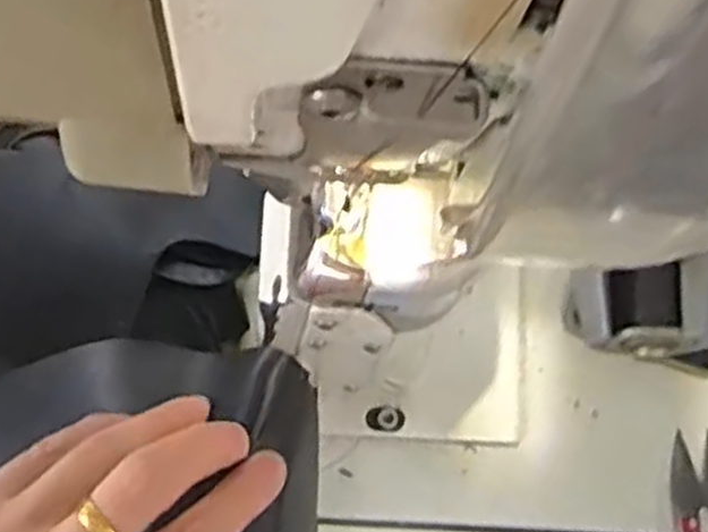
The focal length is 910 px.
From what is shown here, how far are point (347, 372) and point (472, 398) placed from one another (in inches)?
2.46

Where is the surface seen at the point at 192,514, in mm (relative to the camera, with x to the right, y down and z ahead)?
(-49, 75, 267)

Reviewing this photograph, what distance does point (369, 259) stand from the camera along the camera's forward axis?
0.920 ft

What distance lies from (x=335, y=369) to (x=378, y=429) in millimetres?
35

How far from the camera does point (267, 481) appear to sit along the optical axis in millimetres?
286

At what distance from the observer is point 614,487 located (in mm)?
440

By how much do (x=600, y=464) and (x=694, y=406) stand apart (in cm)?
5.6

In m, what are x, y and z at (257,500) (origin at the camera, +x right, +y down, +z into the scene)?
(-0.031, 0.075, 0.281)

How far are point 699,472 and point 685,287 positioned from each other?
0.34 meters

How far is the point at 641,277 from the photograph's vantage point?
0.14 m

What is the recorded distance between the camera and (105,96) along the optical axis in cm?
14.1

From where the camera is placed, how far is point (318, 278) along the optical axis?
292 mm

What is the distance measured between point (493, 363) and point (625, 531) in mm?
98

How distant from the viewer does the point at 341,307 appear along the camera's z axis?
29.5 centimetres

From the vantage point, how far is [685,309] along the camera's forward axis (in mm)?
139

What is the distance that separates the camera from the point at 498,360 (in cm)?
44.6

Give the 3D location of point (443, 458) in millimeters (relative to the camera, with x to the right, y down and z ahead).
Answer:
(42, 93, 436)
